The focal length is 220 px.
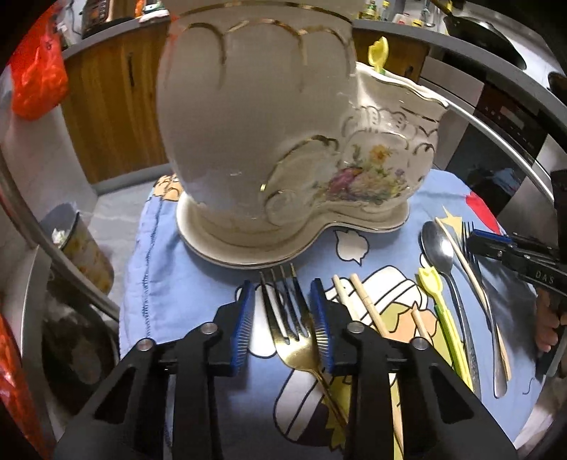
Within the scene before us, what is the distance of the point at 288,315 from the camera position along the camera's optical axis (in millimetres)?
122

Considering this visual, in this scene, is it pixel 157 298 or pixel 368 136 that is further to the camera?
pixel 157 298

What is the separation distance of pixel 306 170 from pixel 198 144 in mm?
41

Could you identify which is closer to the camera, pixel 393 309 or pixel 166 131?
pixel 166 131

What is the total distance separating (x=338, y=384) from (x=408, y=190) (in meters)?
0.124

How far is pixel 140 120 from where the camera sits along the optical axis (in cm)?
66.5

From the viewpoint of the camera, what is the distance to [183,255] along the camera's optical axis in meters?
0.134

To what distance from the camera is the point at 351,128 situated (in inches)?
3.11

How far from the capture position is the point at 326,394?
93mm

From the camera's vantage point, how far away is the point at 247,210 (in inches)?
3.66

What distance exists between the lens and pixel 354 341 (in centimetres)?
7.2

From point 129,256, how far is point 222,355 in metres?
0.827

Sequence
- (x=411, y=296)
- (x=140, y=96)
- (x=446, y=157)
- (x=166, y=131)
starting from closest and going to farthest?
(x=166, y=131), (x=411, y=296), (x=446, y=157), (x=140, y=96)

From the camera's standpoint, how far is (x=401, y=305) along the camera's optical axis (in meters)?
0.133

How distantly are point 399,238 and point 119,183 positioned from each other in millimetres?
1172

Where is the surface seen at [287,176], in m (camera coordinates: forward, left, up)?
(0.080, -0.001, 0.022)

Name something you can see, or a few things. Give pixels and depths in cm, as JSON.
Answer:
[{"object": "gold fork", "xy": [291, 329], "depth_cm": 11.6}, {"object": "steel spoon", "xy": [439, 247], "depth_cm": 15.8}, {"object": "yellow-green plastic utensil", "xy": [439, 308], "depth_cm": 12.7}, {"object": "blue cartoon cloth", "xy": [170, 269], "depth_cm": 12.6}, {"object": "cream ceramic holder", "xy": [269, 141], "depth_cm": 6.6}]

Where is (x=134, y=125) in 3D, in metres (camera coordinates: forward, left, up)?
(0.668, 0.621, 0.452)
